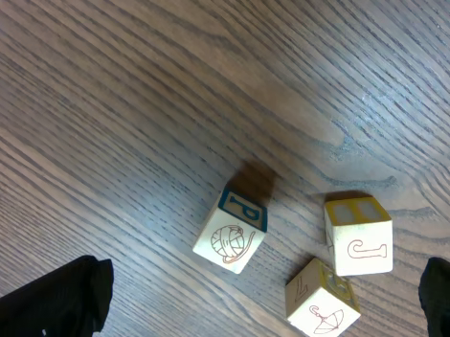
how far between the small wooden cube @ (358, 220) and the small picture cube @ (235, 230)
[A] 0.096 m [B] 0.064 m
B
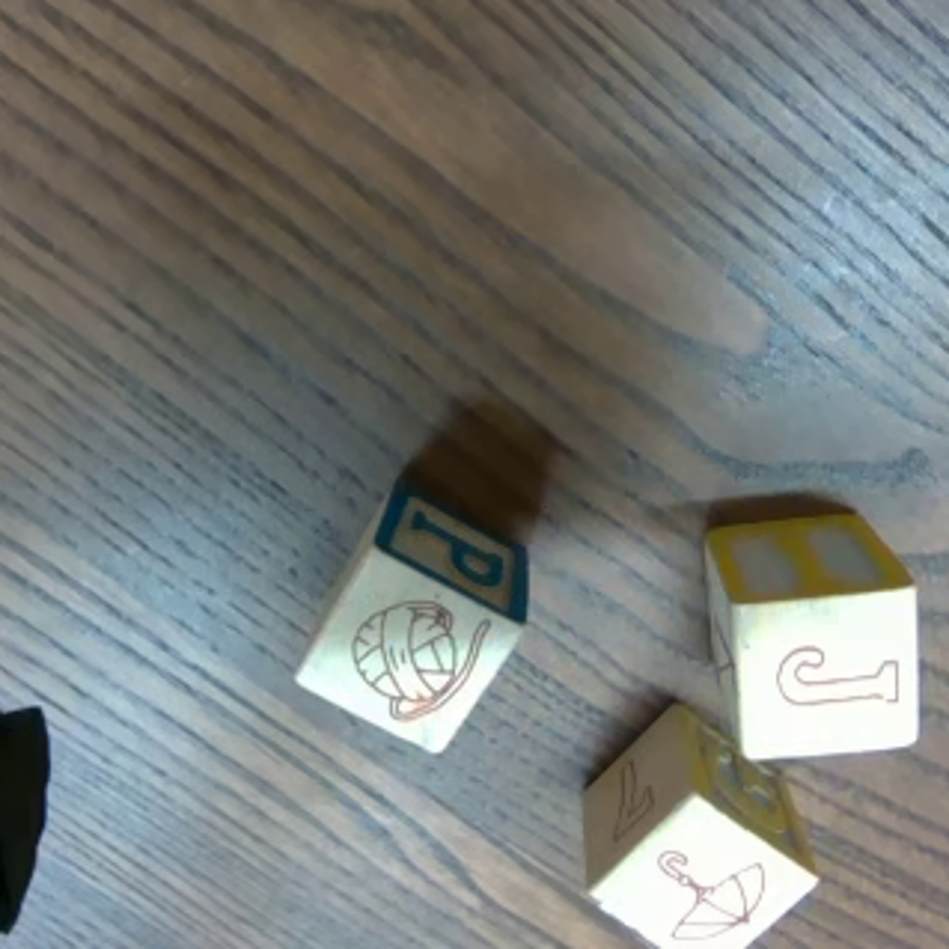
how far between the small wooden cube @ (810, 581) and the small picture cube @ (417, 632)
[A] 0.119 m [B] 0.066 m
B
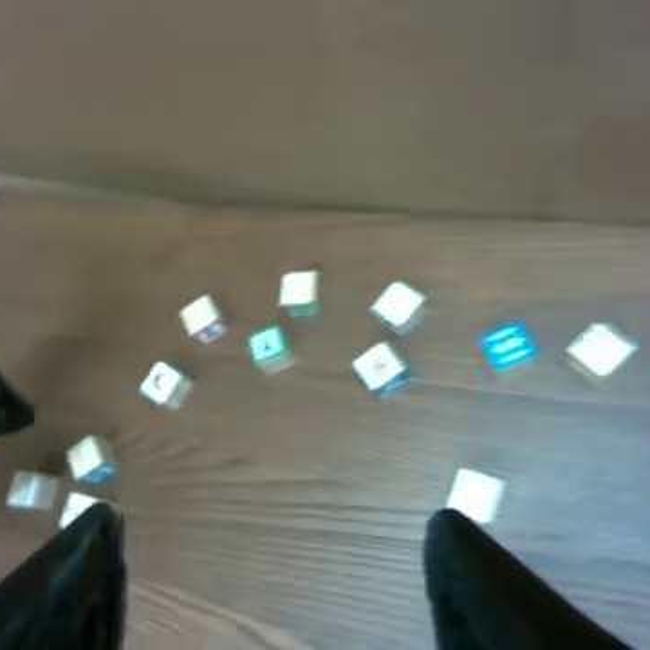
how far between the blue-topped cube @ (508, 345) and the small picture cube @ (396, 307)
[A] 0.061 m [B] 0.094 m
B
